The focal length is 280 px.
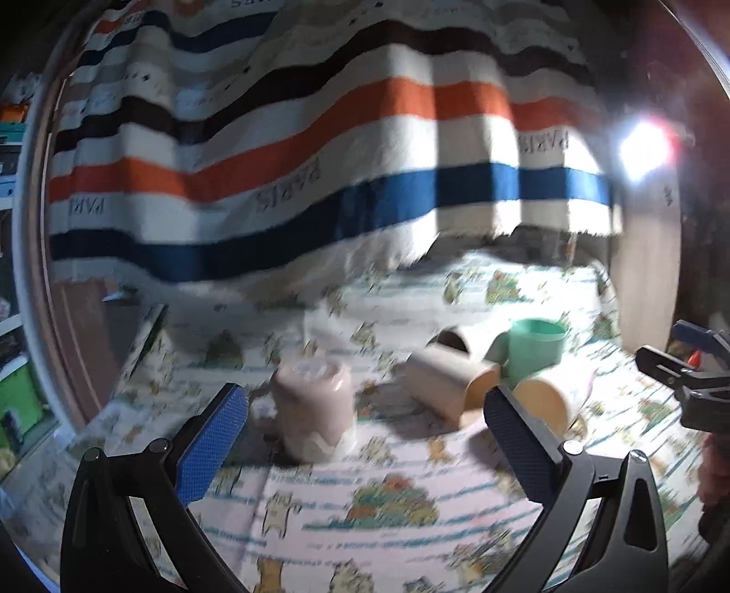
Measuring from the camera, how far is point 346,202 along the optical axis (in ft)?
1.050

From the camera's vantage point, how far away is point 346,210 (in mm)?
321

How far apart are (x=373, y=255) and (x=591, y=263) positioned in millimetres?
510

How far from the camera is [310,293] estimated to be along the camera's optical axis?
446 mm

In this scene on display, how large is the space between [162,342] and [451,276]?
20.12 inches

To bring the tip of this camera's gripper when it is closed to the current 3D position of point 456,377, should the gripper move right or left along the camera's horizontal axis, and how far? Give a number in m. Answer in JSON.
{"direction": "right", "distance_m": 0.102}

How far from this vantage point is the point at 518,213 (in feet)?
1.465

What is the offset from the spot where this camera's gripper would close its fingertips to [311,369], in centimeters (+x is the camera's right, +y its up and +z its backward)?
(-5.0, -2.8, -13.5)

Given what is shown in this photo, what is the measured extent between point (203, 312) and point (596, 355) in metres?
0.756

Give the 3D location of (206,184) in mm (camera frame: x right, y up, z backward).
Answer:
(-256, 195, -375)

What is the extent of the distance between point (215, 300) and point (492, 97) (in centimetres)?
53.0

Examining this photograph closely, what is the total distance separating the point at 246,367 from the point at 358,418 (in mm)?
224

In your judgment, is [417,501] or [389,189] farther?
[389,189]

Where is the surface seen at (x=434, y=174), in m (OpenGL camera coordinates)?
(0.104, 0.192, -0.375)

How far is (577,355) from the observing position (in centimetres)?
44.1

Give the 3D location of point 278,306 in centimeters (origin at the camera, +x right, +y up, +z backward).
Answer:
(-13.8, -0.3, -44.4)

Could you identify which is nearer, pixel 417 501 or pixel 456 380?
pixel 417 501

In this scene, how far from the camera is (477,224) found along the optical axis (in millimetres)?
383

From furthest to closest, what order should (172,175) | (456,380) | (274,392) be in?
(172,175)
(456,380)
(274,392)

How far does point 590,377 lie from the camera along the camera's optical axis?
0.252 m

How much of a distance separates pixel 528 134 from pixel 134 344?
2.698ft

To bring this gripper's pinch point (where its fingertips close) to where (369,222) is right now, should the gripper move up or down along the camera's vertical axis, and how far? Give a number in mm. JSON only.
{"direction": "up", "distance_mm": 133}

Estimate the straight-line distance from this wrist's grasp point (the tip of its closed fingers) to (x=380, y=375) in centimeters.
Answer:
30.6

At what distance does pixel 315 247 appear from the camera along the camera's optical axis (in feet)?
1.114

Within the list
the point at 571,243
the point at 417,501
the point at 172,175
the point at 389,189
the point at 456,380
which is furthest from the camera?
the point at 571,243

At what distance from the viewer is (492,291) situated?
455mm

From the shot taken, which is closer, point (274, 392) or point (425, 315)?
point (274, 392)
